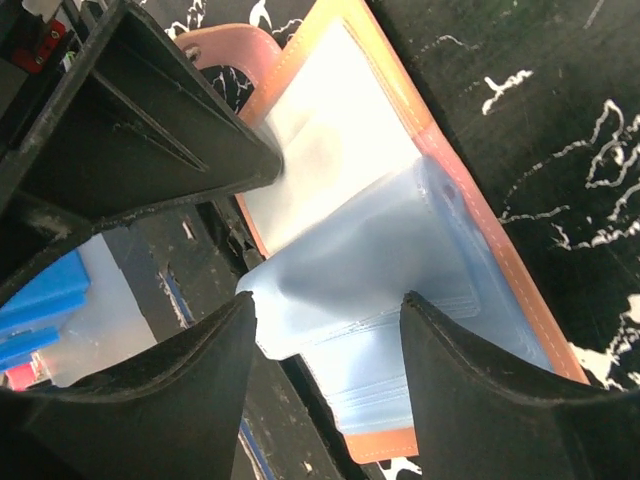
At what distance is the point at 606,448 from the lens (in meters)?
0.043

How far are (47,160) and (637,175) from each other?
0.153m

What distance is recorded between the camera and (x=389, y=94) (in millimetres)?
137

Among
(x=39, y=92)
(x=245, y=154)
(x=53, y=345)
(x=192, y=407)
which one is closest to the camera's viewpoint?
(x=192, y=407)

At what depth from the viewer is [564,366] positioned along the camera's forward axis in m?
0.125

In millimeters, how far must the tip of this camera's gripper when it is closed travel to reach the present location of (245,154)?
62

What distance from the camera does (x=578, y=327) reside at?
4.77 inches

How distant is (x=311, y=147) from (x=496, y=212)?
7.2 centimetres

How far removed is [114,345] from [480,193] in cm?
36.0

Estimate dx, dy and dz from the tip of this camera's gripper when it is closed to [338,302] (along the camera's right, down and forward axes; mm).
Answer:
(4, 3, 11)

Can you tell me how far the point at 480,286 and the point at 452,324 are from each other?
0.027 metres

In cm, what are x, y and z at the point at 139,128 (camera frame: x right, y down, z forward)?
(-5.5, -3.4, 13.5)

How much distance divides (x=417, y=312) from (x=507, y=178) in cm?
4.7

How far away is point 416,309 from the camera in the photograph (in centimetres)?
12.4

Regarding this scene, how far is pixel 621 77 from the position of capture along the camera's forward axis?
0.102 meters

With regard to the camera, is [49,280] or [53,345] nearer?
[49,280]

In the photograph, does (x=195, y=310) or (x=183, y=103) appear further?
(x=195, y=310)

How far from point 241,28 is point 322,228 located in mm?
87

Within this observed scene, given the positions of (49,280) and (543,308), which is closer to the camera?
(543,308)

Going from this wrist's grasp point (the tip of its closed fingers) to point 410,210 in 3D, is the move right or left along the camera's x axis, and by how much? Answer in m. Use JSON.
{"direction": "right", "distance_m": 0.025}

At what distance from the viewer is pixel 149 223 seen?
0.945 feet

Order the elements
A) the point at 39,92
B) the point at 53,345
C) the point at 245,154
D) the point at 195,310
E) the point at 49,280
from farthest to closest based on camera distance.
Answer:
1. the point at 53,345
2. the point at 49,280
3. the point at 195,310
4. the point at 245,154
5. the point at 39,92

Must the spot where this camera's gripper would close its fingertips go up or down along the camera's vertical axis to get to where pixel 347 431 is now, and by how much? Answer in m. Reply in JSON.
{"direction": "down", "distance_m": 0.061}

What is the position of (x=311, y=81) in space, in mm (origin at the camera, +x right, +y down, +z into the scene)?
(-3, -57, 157)

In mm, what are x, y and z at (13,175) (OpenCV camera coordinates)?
(-72, -15, 103)

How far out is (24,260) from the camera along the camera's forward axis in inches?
4.44

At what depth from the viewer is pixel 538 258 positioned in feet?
0.409
